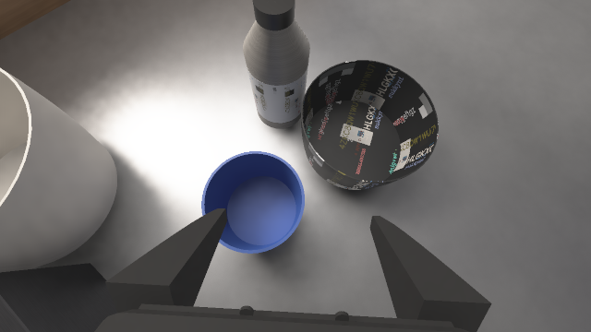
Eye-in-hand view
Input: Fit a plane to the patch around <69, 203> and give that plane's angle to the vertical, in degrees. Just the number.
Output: 7
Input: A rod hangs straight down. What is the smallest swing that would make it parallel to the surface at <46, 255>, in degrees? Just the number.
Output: 11
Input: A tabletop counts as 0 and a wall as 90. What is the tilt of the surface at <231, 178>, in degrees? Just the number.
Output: 87
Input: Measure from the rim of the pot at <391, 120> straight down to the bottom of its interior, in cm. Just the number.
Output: 6.3
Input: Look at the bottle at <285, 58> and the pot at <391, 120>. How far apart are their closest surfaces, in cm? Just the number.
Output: 0.5
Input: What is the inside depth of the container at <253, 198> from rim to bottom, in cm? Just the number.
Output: 6.4
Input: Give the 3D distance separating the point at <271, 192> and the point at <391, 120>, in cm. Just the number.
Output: 17.5
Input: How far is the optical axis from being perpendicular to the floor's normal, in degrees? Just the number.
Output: 72
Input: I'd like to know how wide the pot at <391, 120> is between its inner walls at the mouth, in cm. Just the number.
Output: 13.1
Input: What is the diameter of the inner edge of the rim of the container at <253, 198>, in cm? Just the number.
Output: 8.1
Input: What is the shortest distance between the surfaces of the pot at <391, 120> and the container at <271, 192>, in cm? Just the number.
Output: 2.6
